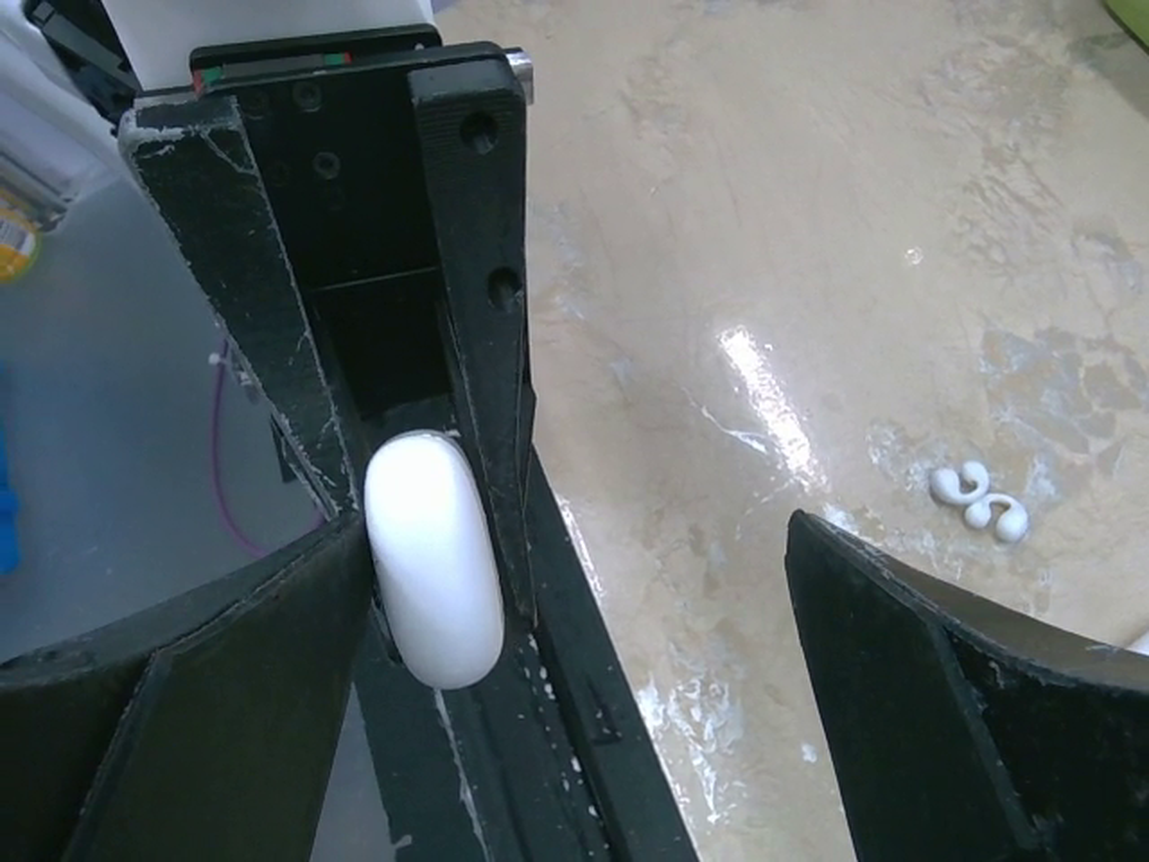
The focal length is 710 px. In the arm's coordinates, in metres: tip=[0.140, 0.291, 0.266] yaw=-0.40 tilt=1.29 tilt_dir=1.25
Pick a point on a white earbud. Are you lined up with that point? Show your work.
White earbud: pixel (1011, 525)
Going straight down, the gripper lands at: (709, 655)
Gap right in the image ~ 0.154 m
Gap up in the image ~ 0.055 m
Image right, in the arm's axes = (cos(yaw), sin(yaw)) = (cos(-0.40), sin(-0.40)) = (0.921, -0.389)
Image up, in the arm's axes = (-sin(yaw), cos(yaw)) = (0.389, 0.921)
Move = gap right * image right + gap up * image up = 0.154 * (0.921, -0.389) + 0.055 * (0.389, 0.921) = (0.163, -0.009) m
Target = tip + move = (0.140, 0.291) + (0.163, -0.009) = (0.303, 0.282) m
Distance to move = sqrt(0.163**2 + (-0.009)**2) = 0.163 m
Lined up (within 0.02 m)? 0.163 >= 0.02, so no
